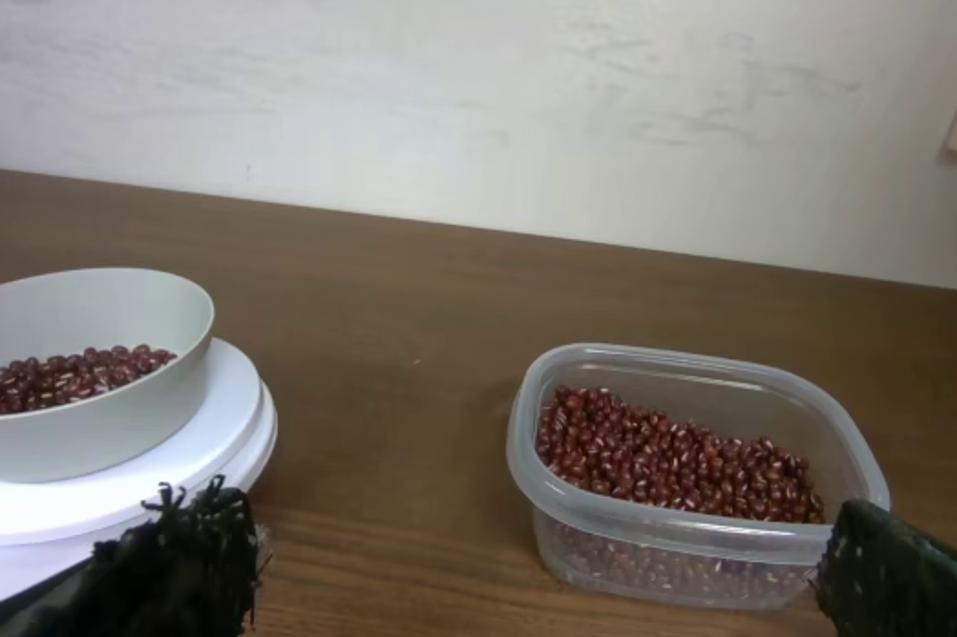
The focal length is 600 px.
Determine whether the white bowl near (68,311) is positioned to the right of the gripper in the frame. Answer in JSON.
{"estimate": false}
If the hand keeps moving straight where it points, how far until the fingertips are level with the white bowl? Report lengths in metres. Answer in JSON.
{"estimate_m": 0.204}
